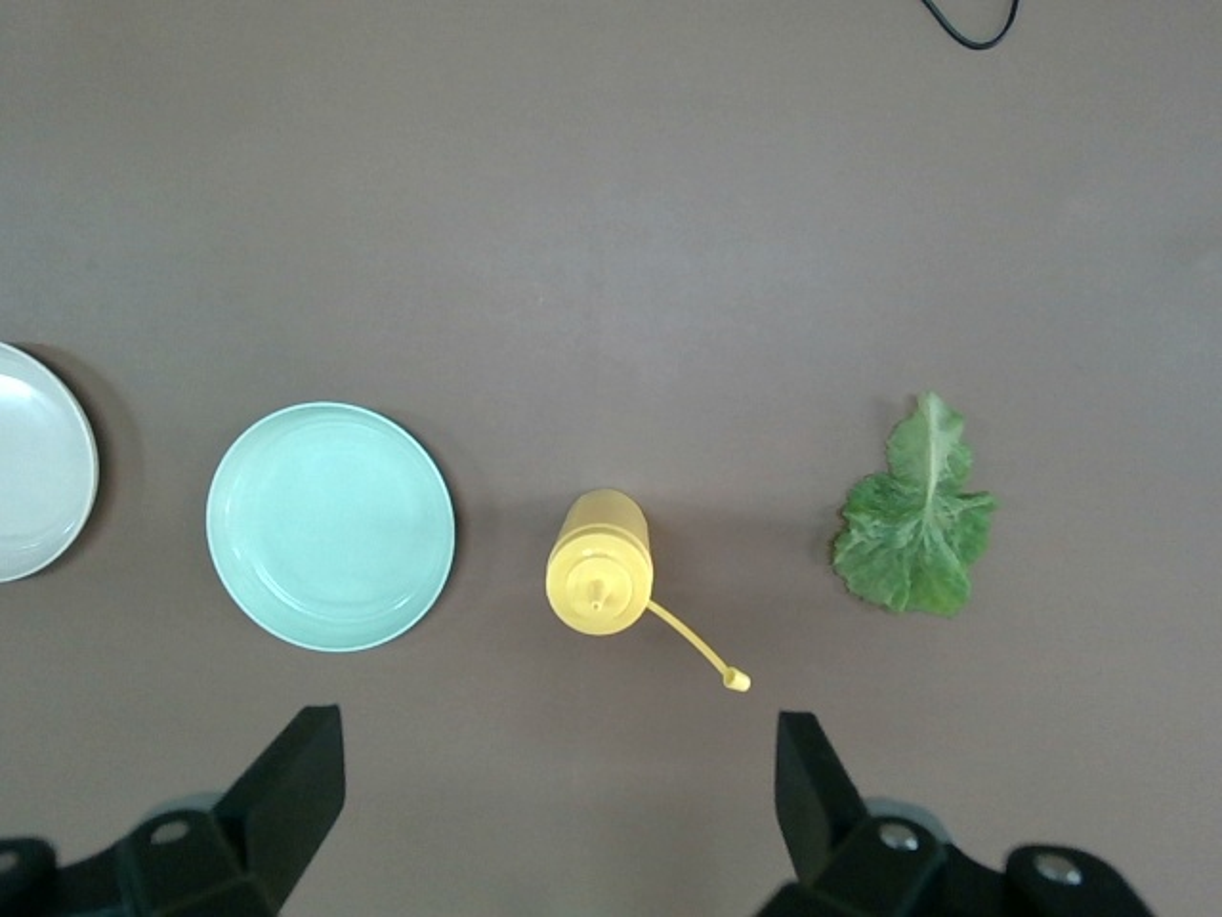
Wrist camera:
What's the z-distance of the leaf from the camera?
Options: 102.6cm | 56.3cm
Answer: 56.3cm
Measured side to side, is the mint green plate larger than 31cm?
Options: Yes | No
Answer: No
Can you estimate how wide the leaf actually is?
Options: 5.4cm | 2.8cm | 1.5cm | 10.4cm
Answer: 10.4cm
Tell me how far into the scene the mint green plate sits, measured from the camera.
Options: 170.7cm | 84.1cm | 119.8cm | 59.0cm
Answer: 59.0cm
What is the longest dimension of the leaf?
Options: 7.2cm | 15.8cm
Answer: 15.8cm
